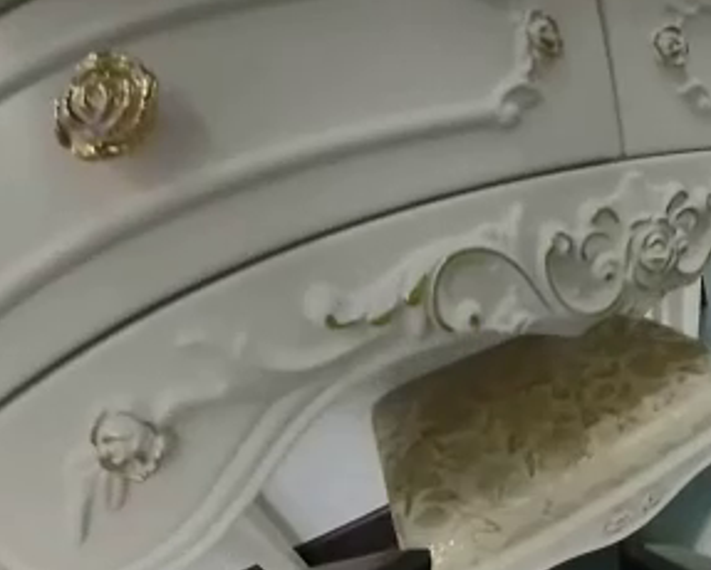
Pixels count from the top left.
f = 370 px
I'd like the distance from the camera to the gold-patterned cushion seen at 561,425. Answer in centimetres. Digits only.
17.1
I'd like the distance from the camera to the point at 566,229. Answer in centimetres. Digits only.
11.0
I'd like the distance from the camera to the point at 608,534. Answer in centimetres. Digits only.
13.5
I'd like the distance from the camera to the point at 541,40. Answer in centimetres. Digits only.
10.2
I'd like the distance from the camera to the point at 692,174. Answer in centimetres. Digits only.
11.0
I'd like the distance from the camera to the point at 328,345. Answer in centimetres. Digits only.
10.5
